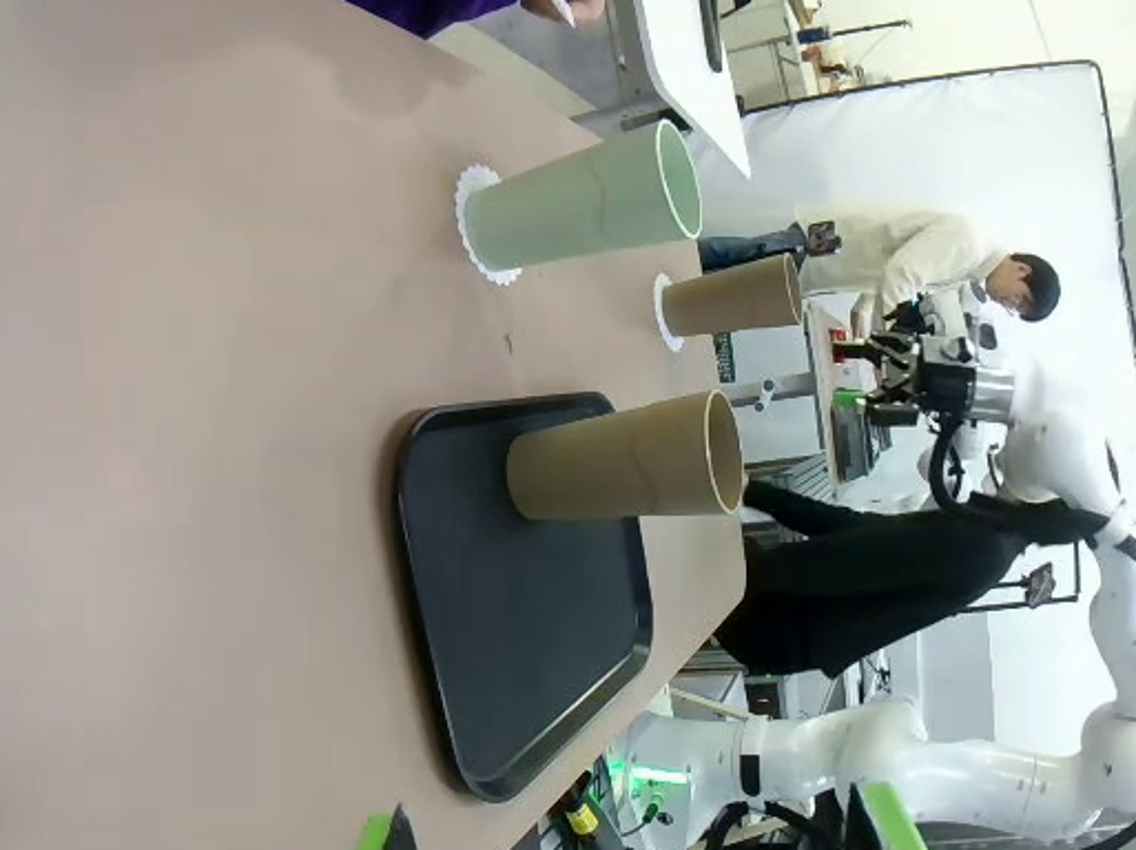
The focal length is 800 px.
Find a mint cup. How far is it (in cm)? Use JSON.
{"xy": [618, 193], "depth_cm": 50.0}
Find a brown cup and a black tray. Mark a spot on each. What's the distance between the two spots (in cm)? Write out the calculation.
Brown cup: pixel (667, 459), depth: about 51.8 cm
Black tray: pixel (530, 607), depth: about 59.4 cm
Difference in the image plane: about 14.4 cm
Depth difference = 59.4 - 51.8 = 7.6 cm
Distance = sqrt(difference in the image plane^2 + depth difference^2) = sqrt(14.4^2 + 7.6^2) = 16.3 cm
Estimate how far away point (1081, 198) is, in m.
2.873
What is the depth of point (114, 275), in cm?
28.2
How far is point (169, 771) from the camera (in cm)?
29.4
